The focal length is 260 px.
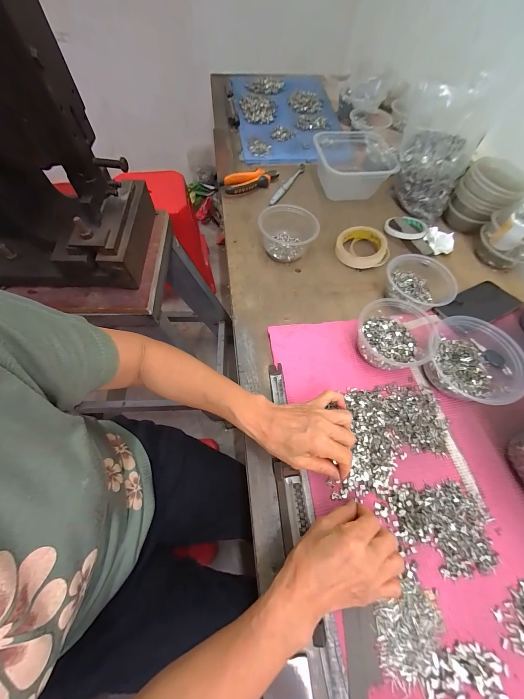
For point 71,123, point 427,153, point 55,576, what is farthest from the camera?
point 427,153

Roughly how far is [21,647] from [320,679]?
27.8cm

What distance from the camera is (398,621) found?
277 mm

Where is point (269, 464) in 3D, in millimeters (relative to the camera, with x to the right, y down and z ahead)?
(10, 161, 358)

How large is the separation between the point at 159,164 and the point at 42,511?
5.068 feet

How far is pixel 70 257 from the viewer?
449 mm

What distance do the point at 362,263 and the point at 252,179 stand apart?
32.9 cm

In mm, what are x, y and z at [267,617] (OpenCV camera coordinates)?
(5, 243, 233)

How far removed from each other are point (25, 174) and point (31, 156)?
0.038 metres

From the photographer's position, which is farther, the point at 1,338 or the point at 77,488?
the point at 77,488

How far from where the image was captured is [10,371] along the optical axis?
19.9 cm

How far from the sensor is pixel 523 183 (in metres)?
0.547

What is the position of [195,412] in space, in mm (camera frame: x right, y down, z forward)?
(-276, 262, 1073)

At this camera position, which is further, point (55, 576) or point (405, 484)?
point (405, 484)

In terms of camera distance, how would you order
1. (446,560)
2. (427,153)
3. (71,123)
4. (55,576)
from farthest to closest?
1. (427,153)
2. (71,123)
3. (446,560)
4. (55,576)

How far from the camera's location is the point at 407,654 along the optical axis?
0.266 m

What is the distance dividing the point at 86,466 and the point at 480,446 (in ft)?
1.649

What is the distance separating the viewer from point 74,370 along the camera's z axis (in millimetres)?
253

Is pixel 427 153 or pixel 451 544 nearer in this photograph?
pixel 451 544

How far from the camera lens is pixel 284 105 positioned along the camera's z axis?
2.647ft

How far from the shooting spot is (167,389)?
13.91 inches

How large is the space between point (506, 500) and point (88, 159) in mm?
773

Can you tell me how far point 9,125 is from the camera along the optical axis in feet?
1.040
